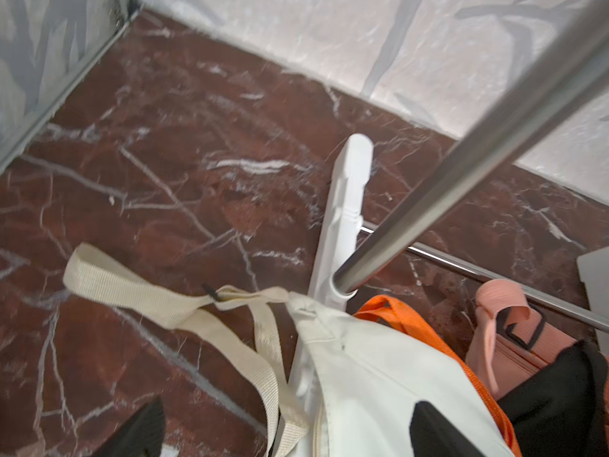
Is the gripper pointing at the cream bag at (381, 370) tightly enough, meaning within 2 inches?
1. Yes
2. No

2

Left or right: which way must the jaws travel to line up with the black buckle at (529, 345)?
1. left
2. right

2

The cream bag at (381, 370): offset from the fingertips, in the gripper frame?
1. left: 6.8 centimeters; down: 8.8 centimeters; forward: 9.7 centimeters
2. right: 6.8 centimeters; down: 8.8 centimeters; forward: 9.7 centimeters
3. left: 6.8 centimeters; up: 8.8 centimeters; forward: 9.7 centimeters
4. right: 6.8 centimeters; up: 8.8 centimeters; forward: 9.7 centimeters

2

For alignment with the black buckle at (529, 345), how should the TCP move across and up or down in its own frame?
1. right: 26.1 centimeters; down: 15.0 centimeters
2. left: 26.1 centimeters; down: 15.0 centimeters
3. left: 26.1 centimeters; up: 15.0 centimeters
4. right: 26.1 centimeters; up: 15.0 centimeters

1

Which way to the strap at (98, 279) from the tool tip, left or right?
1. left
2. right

1

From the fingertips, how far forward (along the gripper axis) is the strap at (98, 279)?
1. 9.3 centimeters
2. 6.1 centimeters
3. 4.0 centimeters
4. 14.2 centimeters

4

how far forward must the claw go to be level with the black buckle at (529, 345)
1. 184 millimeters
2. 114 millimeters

1

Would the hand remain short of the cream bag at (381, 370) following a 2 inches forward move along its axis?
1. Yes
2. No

1

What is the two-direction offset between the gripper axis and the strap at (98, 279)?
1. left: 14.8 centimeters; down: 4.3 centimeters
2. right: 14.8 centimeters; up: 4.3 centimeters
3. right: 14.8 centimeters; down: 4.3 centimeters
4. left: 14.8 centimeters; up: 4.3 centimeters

1

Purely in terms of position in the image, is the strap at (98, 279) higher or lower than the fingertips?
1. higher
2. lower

1

